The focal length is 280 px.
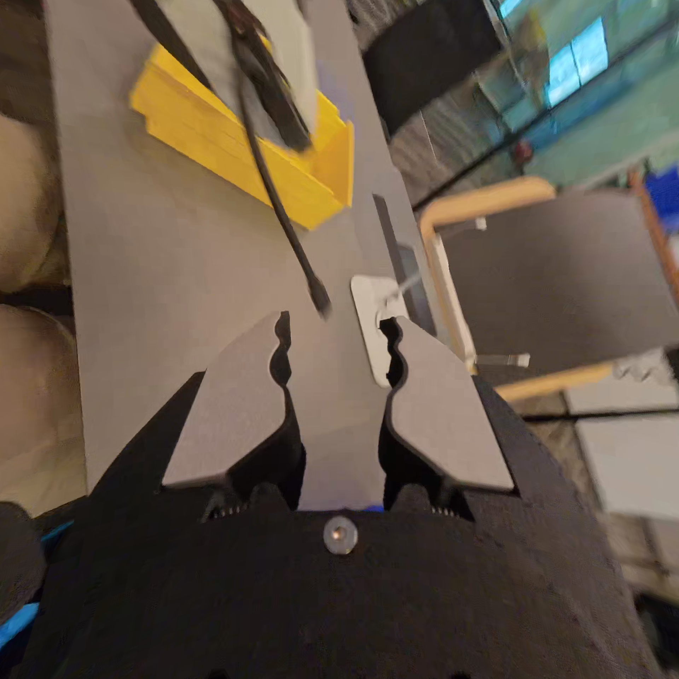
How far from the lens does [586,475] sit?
371.9 centimetres

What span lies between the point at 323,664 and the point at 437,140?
14.102ft

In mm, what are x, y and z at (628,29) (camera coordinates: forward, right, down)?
(3980, 4034, -4331)

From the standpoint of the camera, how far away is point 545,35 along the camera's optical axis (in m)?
4.435

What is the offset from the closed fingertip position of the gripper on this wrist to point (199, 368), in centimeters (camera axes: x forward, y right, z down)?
(20.1, -17.0, 4.5)

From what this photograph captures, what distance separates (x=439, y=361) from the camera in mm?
96

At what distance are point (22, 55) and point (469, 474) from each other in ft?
5.452

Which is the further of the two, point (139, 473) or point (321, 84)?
point (321, 84)

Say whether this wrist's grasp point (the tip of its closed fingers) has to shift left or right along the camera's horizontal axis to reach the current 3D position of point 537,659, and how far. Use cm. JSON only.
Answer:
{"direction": "right", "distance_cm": 2.6}

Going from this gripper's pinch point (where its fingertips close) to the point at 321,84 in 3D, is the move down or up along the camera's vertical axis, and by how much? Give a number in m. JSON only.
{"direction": "up", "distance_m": 0.638}

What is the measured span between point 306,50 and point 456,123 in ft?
16.977

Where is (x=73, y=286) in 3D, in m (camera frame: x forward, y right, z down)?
(0.287, -0.268, -0.054)

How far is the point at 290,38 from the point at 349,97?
2.678ft

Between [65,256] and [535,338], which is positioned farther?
[535,338]

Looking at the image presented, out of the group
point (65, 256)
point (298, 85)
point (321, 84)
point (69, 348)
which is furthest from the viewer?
point (321, 84)

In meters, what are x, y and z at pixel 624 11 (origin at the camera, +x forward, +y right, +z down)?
(3.981, 3.986, -4.589)

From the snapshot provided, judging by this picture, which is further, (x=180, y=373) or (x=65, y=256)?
(x=65, y=256)

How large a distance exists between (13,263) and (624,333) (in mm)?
823

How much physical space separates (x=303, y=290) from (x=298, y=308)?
0.038 m

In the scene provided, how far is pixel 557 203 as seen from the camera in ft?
1.579

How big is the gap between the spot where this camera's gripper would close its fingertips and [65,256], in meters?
0.416

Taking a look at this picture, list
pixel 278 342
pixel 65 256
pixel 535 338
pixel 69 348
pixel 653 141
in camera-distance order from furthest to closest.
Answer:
pixel 653 141 → pixel 535 338 → pixel 65 256 → pixel 69 348 → pixel 278 342

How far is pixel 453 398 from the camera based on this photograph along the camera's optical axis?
0.269 ft

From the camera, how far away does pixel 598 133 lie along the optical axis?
4566 millimetres

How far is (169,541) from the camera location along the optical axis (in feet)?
0.168

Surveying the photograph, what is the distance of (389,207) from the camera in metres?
0.760

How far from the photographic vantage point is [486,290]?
0.461 meters
